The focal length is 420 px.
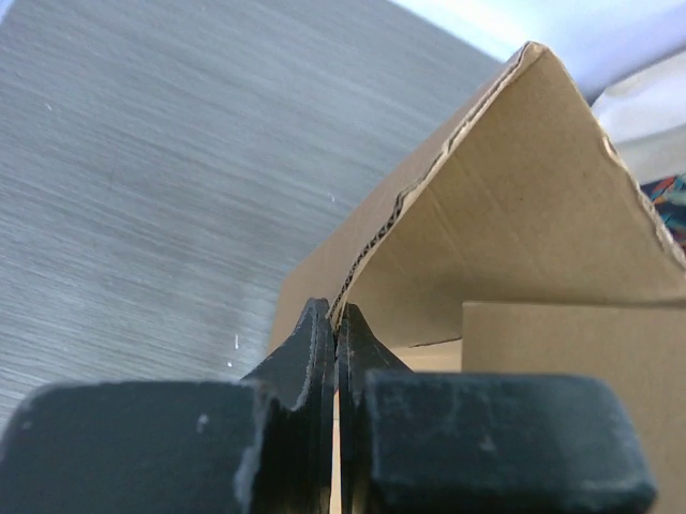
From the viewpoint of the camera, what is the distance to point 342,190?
0.37 m

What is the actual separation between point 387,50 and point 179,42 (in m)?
0.19

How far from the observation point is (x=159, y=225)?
0.32m

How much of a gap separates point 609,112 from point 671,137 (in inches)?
3.35

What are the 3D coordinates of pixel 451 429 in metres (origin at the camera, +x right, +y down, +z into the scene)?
(0.008, 0.013, 0.032)

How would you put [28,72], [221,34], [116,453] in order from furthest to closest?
[221,34], [28,72], [116,453]

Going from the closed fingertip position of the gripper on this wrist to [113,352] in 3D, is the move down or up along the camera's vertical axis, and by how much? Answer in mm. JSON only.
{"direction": "down", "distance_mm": 48}

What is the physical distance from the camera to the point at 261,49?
0.37 metres

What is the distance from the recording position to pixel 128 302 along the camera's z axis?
0.30 metres

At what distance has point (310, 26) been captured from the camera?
38.7cm

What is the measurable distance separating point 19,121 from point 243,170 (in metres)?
0.16

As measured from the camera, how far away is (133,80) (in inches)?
12.93

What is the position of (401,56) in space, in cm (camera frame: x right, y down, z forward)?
(5.7, -20.1, 41.4)

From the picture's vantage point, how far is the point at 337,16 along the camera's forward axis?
0.40m

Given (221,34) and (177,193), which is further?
(221,34)

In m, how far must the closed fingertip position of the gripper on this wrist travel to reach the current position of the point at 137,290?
0.21

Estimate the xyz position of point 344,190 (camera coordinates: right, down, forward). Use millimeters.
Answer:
(0, -61, 371)

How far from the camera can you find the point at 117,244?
0.31 metres

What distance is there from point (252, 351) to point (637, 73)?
501 mm

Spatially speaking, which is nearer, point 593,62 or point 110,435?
point 110,435

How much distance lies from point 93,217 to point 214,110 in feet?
0.41

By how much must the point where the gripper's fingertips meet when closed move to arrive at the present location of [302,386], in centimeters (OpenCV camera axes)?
(-0.4, 0.4, -7.4)

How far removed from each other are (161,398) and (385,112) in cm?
39.8

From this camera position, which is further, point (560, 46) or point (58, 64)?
point (560, 46)

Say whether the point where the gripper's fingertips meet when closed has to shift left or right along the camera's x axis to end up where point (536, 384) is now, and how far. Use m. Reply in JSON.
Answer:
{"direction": "right", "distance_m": 0.019}

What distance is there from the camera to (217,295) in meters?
0.32

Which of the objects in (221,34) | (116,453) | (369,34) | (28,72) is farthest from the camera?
(369,34)
